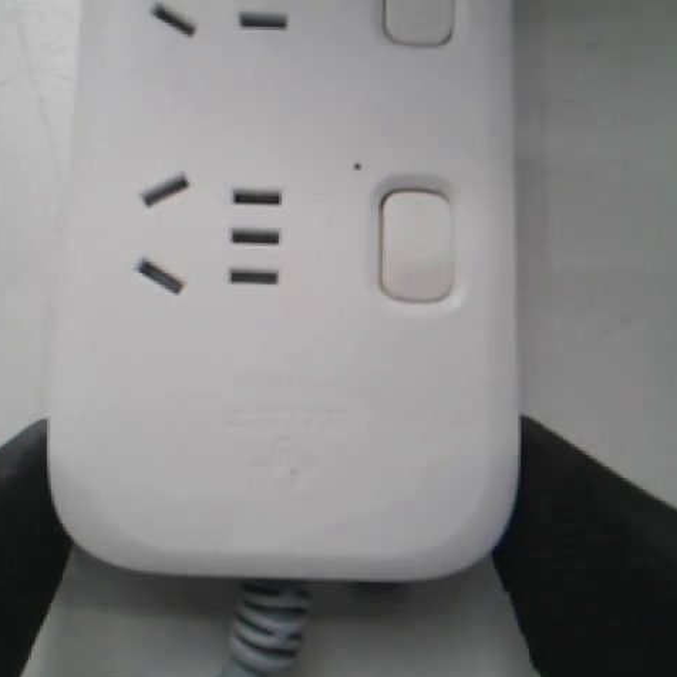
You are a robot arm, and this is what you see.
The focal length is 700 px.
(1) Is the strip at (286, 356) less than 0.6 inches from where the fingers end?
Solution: No
